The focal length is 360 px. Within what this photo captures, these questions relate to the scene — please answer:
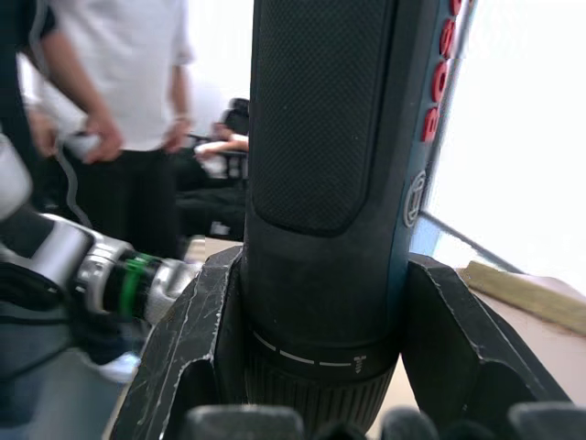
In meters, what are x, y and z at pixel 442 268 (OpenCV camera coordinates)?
(0.032, 0.011, 0.077)

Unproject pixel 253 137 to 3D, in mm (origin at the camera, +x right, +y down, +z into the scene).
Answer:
(-7, -15, 66)

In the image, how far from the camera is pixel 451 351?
6.4 centimetres

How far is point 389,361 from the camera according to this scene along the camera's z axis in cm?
8.0

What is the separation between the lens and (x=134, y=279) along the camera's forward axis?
1.040ft

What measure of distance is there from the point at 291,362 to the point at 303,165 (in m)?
0.042

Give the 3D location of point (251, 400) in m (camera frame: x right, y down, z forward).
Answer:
(-0.010, 0.045, 0.088)

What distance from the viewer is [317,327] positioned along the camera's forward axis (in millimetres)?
72

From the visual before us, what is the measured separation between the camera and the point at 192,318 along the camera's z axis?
64 mm

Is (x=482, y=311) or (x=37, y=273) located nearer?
(x=482, y=311)

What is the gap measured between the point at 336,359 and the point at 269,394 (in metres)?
0.019

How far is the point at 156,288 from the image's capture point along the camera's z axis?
0.319m

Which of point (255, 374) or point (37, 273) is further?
point (37, 273)

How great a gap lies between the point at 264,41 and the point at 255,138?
0.016m

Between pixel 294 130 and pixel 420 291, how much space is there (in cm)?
4.3

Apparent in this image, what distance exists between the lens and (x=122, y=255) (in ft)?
1.061

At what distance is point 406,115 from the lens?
0.060 meters

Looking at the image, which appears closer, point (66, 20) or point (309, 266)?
point (309, 266)

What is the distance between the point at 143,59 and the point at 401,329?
1040 millimetres

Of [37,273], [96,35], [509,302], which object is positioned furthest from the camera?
[96,35]

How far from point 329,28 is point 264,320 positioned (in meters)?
0.055

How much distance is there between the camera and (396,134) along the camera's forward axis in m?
0.061

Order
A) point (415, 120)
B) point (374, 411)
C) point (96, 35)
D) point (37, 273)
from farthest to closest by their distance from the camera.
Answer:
1. point (96, 35)
2. point (37, 273)
3. point (374, 411)
4. point (415, 120)
